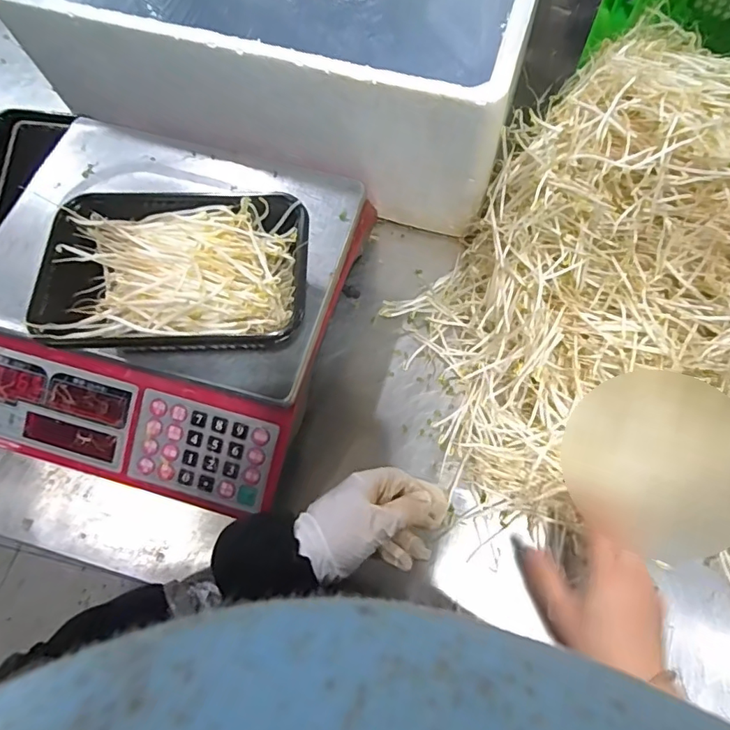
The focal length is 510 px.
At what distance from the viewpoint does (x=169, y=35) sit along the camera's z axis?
0.41m

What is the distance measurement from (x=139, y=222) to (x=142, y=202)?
0.63 inches

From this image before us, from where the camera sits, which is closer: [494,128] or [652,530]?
[494,128]

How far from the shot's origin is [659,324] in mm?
425

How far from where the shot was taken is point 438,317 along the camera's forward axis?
0.52 meters

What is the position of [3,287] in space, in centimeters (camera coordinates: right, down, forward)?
(-30.5, -6.8, 46.0)

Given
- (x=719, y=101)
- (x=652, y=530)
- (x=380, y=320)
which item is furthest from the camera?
(x=380, y=320)

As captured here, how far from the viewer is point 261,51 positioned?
40.5 cm

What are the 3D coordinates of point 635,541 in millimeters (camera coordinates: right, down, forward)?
(240, 154, 451)

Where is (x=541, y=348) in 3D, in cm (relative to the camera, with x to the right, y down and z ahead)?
(16.1, -1.6, 45.3)

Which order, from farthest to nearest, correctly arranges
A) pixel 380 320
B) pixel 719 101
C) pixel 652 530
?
pixel 380 320 > pixel 652 530 > pixel 719 101

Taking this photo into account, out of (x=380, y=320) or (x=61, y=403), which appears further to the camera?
(x=380, y=320)

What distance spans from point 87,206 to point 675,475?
1.705 feet

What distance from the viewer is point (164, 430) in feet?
1.48

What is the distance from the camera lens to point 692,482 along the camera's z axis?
0.43 m

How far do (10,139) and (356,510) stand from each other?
1.767 feet

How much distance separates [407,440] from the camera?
49.3cm

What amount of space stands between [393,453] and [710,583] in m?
0.29

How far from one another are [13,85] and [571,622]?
0.87 metres

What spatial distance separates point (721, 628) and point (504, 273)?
13.63 inches

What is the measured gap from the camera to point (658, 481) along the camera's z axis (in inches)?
17.13

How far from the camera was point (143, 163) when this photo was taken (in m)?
0.48

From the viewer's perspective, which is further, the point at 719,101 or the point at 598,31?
the point at 598,31
